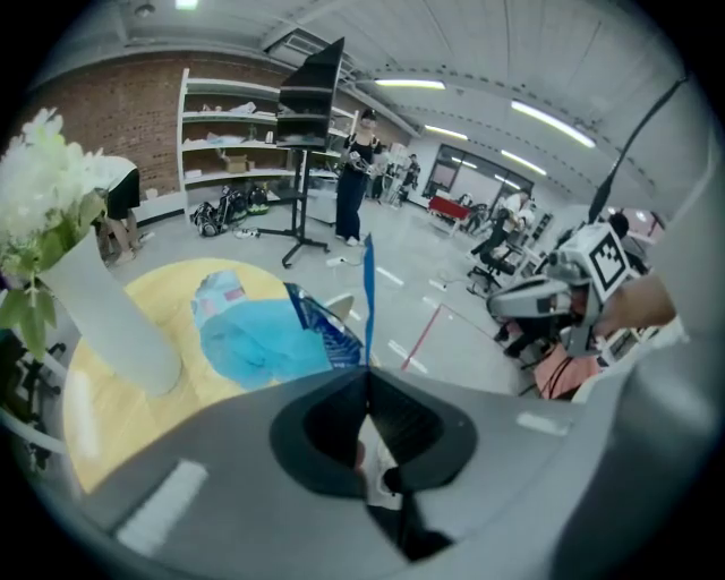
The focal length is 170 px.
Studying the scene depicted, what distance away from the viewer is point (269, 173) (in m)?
2.198

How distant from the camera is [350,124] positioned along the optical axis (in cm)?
278.9

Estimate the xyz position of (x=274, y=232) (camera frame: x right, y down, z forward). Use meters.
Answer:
(-1.028, -0.556, 1.793)

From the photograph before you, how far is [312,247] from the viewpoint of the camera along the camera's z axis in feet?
6.238

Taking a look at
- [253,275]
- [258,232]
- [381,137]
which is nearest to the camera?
[253,275]

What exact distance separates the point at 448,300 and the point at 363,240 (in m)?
1.358

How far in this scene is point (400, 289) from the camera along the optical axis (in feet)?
5.607

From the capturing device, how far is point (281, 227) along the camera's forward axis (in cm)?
213.7

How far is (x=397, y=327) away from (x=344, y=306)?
842 millimetres

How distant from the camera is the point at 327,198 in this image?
229.5 cm

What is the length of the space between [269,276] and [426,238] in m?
3.266

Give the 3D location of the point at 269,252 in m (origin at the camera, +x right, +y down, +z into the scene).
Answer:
(-0.995, -0.305, 1.637)

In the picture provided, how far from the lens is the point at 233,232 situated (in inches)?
68.47

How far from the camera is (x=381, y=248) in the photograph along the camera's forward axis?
231.3cm

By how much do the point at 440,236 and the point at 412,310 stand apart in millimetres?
2809

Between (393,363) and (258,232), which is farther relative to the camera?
(258,232)

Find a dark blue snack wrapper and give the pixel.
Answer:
(322, 330)

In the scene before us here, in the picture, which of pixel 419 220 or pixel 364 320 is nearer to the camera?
pixel 364 320
